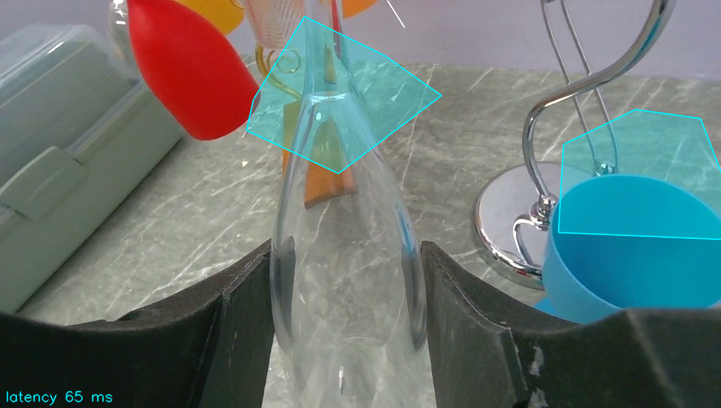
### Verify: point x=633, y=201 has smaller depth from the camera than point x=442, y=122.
Yep

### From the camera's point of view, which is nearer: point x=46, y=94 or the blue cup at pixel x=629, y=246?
The blue cup at pixel x=629, y=246

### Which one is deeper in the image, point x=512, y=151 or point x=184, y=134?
Point x=184, y=134

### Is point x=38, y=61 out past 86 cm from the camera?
Nope

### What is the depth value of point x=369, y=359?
12.9 cm

